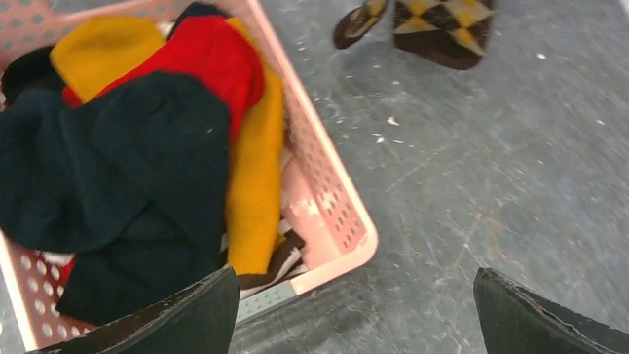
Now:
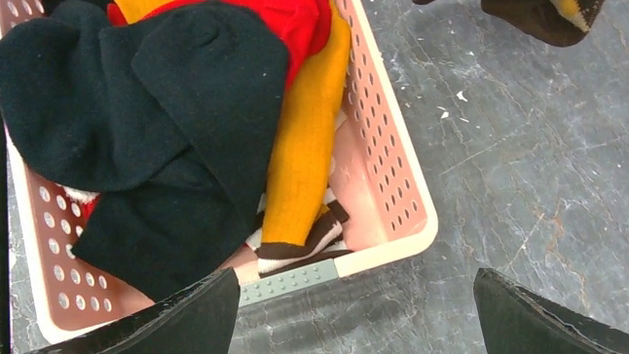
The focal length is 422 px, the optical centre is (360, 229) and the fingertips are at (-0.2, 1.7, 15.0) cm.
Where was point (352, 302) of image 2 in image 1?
[320, 318]
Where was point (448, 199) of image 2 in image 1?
[393, 213]
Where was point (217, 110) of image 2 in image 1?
[172, 167]
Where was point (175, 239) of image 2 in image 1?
[150, 285]
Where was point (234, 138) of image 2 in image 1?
[190, 189]
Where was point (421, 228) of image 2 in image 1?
[364, 242]
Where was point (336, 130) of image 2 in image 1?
[283, 168]
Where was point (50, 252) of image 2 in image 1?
[36, 313]
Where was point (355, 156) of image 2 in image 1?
[305, 188]
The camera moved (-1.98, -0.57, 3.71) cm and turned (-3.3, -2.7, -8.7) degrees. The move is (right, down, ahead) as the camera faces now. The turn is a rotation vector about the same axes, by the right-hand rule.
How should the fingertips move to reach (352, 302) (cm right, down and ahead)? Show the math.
In image 1: (320, 318)
Lens distortion: small
With the camera's turn undone = (320, 318) rotated by (3.3, 2.7, 8.7) degrees = (329, 287)
Parallax in x = 329 - 352 = -23 px
Pixels from centre = 329 - 360 = -31 px
Depth = (focal length * move right - pixels from centre * move ahead) / parallax = (422 * (-1.98) - (-31) * 3.71) / (-23) = (-835.56 - (-115.01)) / (-23) = -720.55 / (-23) = 31.3 cm
Right of the camera = (x - centre x) * depth / focal length = (352 - 360) * 31.3 / 422 = -0.6 cm
Down from the camera = (y - centre y) * depth / focal length = (302 - 229) * 31.3 / 422 = 5.4 cm
From the fingertips = (right, down, depth) - fingertips = (-0.6, 5.4, 31.3) - (-0.2, 1.7, 15.0) = (-0.4, 3.7, 16.3) cm
Would closing now pinch that exact spot? no
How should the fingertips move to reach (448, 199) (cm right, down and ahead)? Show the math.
In image 1: (393, 213)
Lens distortion: small
With the camera's turn undone = (393, 213) rotated by (3.3, 2.7, 8.7) degrees = (417, 195)
Parallax in x = 417 - 448 = -31 px
Pixels from centre = 417 - 360 = 57 px
Depth = (focal length * move right - pixels from centre * move ahead) / parallax = (422 * (-1.98) - 57 * 3.71) / (-31) = (-835.56 - 211.47) / (-31) = -1047.03 / (-31) = 33.8 cm
Right of the camera = (x - centre x) * depth / focal length = (448 - 360) * 33.8 / 422 = 7.0 cm
Down from the camera = (y - centre y) * depth / focal length = (199 - 229) * 33.8 / 422 = -2.4 cm
From the fingertips = (right, down, depth) - fingertips = (7.0, -2.4, 33.8) - (-0.2, 1.7, 15.0) = (7.2, -4.1, 18.8) cm
Would closing now pinch that exact spot? no
